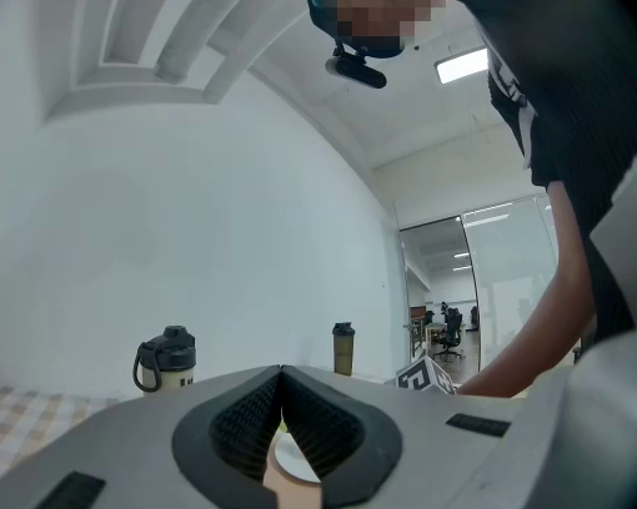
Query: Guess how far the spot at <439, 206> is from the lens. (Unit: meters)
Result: About 2.68 m from the camera.
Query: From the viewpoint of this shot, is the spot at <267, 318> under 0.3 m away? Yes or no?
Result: no
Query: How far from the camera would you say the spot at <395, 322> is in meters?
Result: Looks like 2.08 m.
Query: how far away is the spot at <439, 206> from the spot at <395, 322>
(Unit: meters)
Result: About 1.87 m apart.
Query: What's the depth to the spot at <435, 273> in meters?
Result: 4.06 m.
